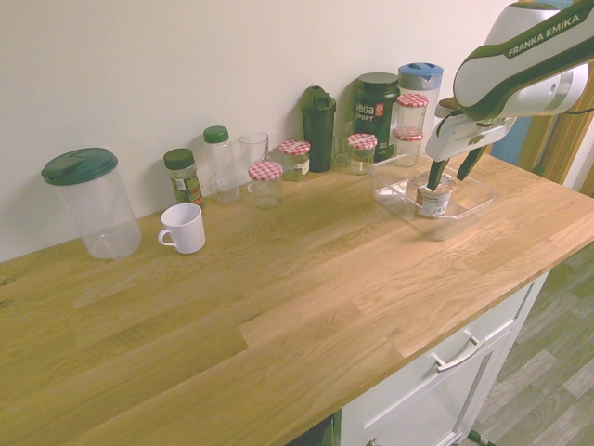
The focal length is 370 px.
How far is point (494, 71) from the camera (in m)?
0.473
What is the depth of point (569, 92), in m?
0.503
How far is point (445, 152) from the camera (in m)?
0.672
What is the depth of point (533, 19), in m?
0.522
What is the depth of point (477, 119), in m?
0.530
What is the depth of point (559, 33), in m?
0.397
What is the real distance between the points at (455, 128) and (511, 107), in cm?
13.2
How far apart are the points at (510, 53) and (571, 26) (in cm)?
7.0
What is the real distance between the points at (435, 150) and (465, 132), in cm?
6.3
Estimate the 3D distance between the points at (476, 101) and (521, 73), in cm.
6.9
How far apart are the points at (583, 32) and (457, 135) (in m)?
0.284
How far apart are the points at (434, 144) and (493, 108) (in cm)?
16.8
